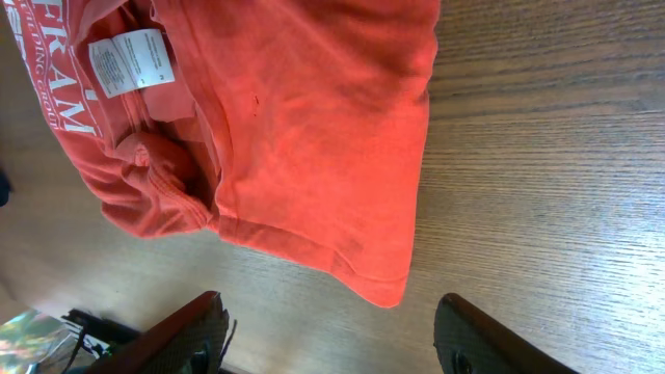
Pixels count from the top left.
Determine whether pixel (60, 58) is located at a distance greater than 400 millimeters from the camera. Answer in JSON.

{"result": false}

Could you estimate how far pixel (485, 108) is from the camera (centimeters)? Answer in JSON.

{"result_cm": 16.6}

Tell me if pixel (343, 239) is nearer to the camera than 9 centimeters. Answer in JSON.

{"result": false}

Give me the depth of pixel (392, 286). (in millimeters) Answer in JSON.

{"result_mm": 207}

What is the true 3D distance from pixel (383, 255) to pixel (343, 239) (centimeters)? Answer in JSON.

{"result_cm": 2.8}

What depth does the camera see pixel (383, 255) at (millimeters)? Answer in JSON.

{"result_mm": 198}

